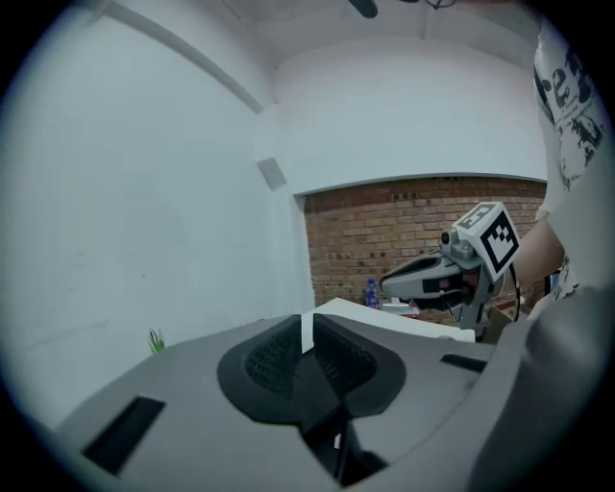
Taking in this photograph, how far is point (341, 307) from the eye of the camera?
0.701m

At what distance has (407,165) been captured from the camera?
0.885 meters

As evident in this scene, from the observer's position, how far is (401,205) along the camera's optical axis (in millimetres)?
1065

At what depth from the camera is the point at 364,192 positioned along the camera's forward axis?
1.169m

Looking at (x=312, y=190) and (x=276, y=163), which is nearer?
(x=276, y=163)

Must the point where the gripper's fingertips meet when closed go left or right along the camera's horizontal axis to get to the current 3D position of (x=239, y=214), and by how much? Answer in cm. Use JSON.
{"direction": "left", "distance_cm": 44.8}

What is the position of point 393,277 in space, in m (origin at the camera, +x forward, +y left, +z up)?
(0.194, -0.126, -0.050)

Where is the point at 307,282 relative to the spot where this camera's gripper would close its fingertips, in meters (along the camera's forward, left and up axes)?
(1.232, 0.017, -0.320)

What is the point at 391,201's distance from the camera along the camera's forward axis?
109.3 centimetres

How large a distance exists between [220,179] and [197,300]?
26.46 inches

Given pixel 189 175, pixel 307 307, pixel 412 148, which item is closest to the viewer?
pixel 189 175

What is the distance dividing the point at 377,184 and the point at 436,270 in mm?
1183

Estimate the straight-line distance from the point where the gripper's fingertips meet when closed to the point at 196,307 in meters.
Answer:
0.747

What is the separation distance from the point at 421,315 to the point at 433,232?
73.0 centimetres

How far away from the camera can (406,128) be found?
835mm

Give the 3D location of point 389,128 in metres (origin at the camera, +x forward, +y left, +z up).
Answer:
(0.883, -0.652, 0.924)

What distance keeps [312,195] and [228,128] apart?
893mm

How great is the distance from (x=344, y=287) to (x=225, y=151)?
56.52 inches

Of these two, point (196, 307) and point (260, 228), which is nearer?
point (196, 307)

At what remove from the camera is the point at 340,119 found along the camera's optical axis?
1.001 m

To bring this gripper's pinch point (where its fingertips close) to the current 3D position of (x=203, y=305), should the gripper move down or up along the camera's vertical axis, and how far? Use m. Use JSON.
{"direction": "down", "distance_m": 0.252}

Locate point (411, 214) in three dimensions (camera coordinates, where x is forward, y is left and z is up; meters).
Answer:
(1.040, -0.859, 0.240)

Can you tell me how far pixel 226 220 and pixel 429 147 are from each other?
1.538 meters

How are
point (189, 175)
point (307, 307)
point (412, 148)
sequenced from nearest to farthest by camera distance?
point (189, 175)
point (412, 148)
point (307, 307)

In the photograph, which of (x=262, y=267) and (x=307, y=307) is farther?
(x=307, y=307)

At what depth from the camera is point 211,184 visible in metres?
0.683

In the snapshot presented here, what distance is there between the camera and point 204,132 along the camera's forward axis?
0.594 metres
